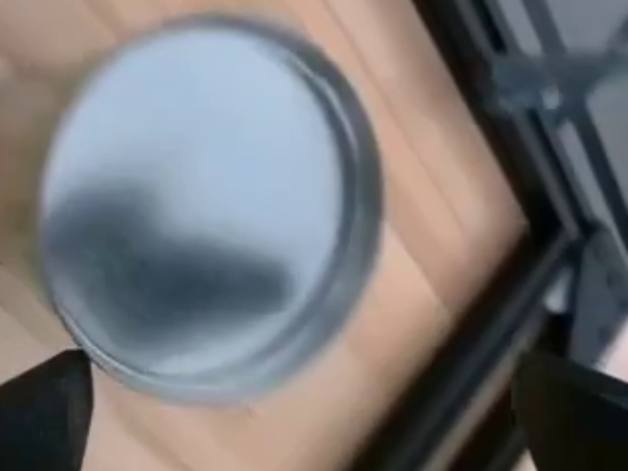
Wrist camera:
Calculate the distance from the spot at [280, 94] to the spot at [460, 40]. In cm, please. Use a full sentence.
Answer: The real-world distance between the spot at [280, 94] and the spot at [460, 40] is approximately 16.4 centimeters.
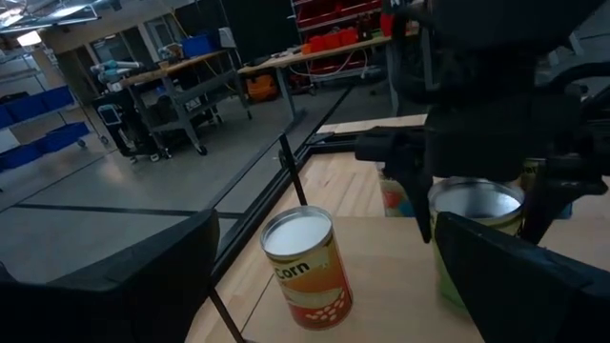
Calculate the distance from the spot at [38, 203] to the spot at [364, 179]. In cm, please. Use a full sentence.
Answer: The real-world distance between the spot at [38, 203] and the spot at [364, 179] is approximately 437.9 centimeters.
